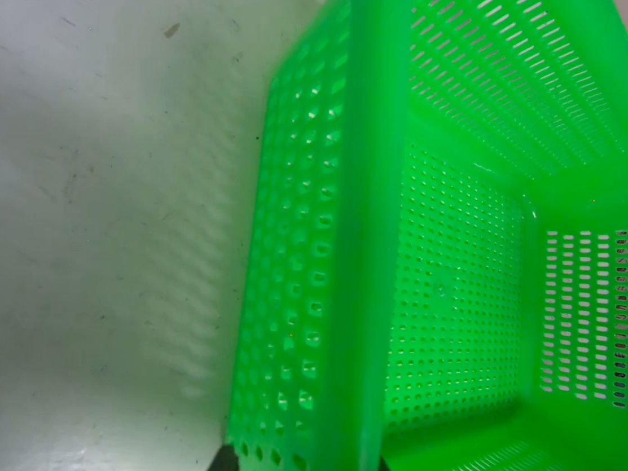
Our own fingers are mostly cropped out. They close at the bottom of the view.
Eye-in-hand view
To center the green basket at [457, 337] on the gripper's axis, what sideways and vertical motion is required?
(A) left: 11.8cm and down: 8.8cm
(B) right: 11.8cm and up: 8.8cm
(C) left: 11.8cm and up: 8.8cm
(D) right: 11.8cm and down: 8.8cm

D

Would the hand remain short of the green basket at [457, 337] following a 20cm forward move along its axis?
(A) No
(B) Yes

A

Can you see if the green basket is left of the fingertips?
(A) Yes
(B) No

B

